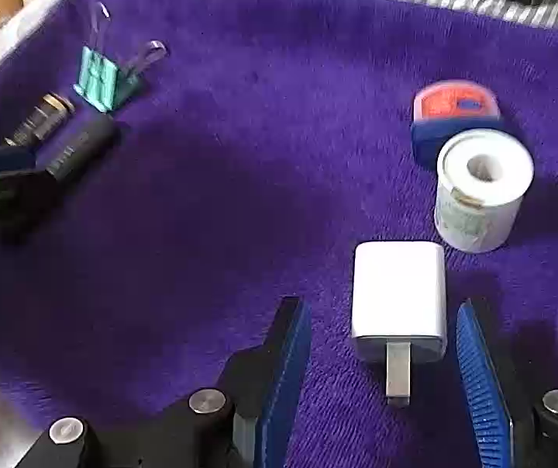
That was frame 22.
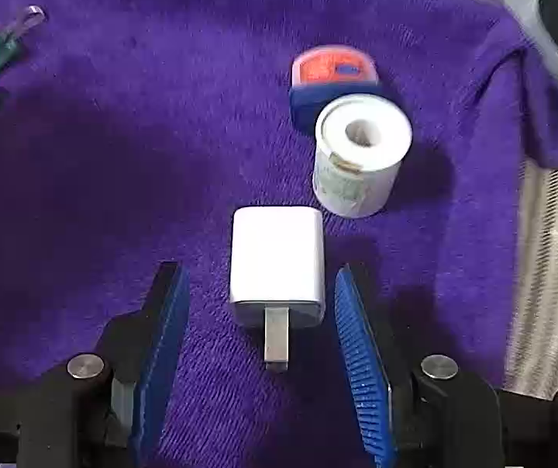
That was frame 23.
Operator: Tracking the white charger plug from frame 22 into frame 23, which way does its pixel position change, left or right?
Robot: left
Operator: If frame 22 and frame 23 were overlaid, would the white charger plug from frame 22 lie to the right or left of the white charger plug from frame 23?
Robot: right
